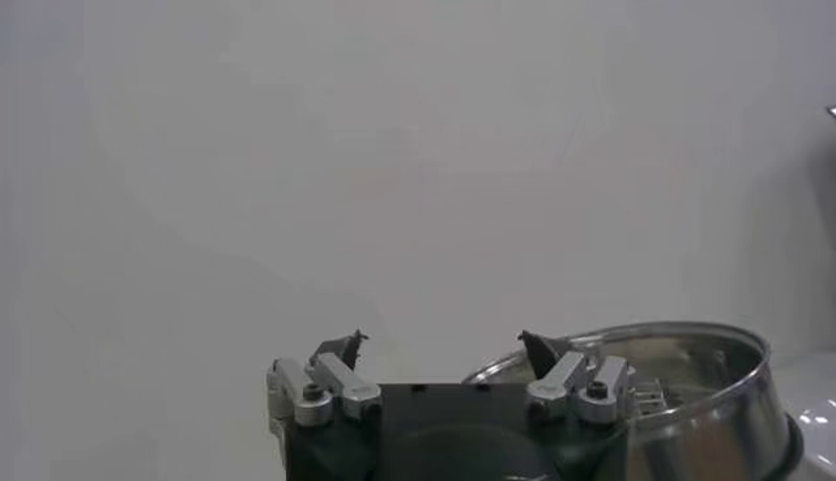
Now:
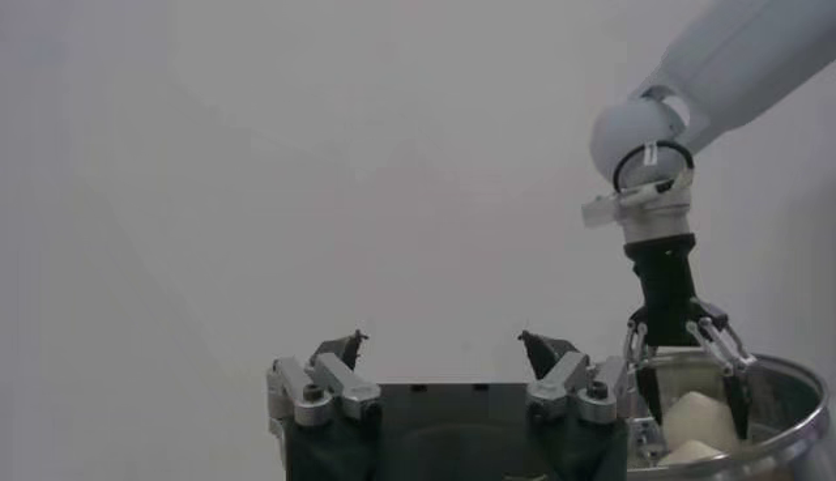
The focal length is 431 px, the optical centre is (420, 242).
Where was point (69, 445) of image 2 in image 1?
[46, 429]
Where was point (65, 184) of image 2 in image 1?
[30, 167]
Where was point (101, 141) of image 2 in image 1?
[66, 122]
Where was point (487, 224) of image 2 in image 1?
[463, 203]
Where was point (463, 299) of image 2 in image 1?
[439, 278]
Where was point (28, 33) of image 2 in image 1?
out of view
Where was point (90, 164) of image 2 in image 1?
[56, 145]
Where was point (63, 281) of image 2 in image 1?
[32, 266]
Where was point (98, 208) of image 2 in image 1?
[66, 191]
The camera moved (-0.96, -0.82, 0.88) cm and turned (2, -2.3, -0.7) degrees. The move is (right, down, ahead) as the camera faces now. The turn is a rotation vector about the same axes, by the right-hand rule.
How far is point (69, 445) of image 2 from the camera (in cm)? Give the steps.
Same point in image 1: (46, 429)
Lens distortion: small
Without the rotation = (46, 429) rotated by (-2, 2.3, 0.7) degrees = (68, 436)
Parallax in y = 436 − 445 = -9 px, too small to triangulate
Depth by eye ≈ 59.7 cm
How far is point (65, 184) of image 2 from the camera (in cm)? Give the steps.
Same point in image 1: (30, 167)
Lens distortion: small
Without the rotation = (30, 167) rotated by (-2, 2.3, 0.7) degrees = (63, 180)
Parallax in y = 180 − 184 = -4 px, too small to triangulate
Depth by eye ≈ 60.7 cm
